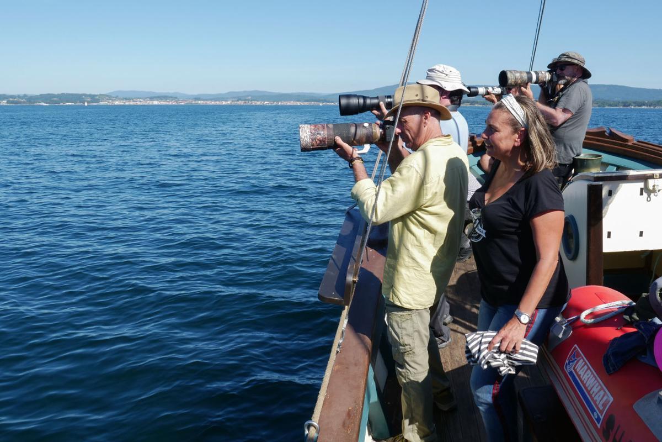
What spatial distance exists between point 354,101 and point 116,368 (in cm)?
500

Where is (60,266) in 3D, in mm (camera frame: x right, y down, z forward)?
(-5275, 878, 9852)

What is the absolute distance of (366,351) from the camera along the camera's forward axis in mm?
2508

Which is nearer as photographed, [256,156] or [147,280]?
[147,280]

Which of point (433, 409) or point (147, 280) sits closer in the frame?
point (433, 409)

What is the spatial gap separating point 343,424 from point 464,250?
2.20m

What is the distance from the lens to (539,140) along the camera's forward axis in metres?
1.86

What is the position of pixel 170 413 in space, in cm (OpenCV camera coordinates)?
(-166, 198, 519)

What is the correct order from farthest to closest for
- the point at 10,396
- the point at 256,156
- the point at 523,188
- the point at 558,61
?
1. the point at 256,156
2. the point at 10,396
3. the point at 558,61
4. the point at 523,188

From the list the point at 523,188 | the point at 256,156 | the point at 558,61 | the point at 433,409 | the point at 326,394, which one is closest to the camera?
the point at 523,188

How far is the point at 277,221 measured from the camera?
13508mm

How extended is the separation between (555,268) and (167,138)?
44.8 m

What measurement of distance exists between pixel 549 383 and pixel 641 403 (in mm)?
1557

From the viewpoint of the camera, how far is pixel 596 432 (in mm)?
1828

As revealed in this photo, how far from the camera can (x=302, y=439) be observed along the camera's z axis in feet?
15.8

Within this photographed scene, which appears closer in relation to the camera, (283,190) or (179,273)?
(179,273)

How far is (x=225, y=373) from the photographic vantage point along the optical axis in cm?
598

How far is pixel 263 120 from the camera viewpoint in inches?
3086

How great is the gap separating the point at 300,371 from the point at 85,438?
2.32 metres

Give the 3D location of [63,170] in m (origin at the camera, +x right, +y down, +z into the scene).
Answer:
(-12.12, -2.29, 22.83)

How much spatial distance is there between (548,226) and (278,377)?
15.3ft

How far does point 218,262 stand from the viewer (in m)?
9.97

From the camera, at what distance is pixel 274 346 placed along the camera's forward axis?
6668mm
